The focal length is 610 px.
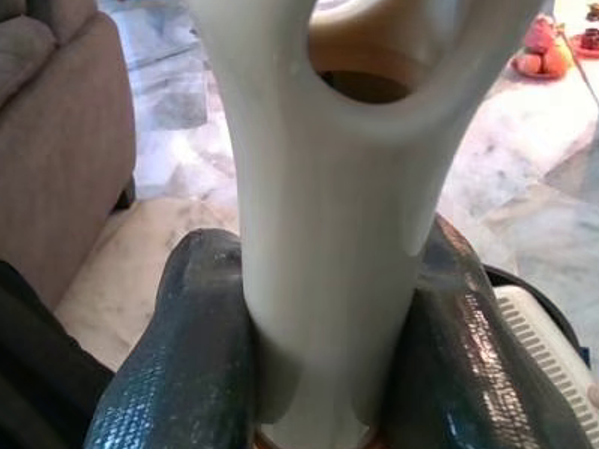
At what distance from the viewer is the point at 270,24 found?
0.06 metres

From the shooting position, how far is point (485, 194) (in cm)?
138.0

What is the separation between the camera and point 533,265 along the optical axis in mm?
1191

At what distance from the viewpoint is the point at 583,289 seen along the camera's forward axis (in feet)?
3.71

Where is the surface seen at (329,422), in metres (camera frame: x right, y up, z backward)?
(0.004, -0.026, -0.082)

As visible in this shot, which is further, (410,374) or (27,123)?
(27,123)

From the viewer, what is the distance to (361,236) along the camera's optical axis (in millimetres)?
64

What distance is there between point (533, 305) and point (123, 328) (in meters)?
0.82

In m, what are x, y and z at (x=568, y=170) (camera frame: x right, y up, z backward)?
(0.604, 0.122, -1.415)

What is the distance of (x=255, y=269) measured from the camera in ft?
0.23

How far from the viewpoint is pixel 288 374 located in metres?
0.08

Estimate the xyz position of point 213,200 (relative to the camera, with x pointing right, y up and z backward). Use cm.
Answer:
(-20.8, 5.8, -148.4)

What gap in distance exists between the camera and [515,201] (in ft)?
4.41

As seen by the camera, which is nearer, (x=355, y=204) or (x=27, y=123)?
(x=355, y=204)

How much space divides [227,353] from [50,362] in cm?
86.7

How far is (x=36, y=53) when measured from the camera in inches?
39.43

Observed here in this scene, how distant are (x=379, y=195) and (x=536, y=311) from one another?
1.905 feet

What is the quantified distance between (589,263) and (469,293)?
4.020ft

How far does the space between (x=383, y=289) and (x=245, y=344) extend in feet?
0.06

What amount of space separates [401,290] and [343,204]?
0.01 metres
